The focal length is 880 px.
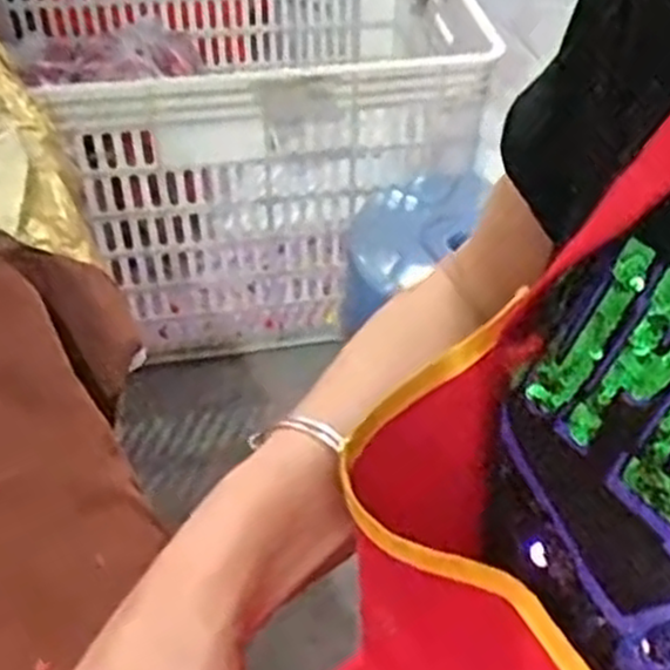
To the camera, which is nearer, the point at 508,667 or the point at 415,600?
the point at 508,667

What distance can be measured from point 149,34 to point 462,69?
48.4 centimetres

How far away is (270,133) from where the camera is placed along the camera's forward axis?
0.97m

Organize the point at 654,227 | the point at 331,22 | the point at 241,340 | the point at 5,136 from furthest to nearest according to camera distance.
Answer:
the point at 331,22
the point at 241,340
the point at 5,136
the point at 654,227

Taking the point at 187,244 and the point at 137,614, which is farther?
the point at 187,244

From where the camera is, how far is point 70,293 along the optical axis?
0.55 m

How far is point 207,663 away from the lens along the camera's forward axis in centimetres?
24.8

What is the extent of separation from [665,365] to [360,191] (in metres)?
0.91

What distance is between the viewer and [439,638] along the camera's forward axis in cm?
22.7

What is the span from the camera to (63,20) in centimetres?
131.4

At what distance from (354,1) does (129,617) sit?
4.181 feet

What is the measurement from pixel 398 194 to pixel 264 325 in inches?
12.03

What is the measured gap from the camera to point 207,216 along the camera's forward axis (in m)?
1.06

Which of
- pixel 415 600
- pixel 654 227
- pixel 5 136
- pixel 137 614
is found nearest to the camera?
pixel 654 227

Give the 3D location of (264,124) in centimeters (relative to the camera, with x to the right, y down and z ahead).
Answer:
(-7.8, -23.4, 98.2)

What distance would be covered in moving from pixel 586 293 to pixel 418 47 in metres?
1.13

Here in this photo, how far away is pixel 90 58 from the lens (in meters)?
1.23

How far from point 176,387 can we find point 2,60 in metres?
0.54

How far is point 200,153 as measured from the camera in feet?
3.24

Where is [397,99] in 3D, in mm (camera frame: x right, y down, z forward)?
(70, -263, 977)

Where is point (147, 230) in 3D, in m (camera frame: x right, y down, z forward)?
(-0.220, -0.123, 1.045)

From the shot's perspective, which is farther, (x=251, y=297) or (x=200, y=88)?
(x=251, y=297)

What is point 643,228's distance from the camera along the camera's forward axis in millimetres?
198
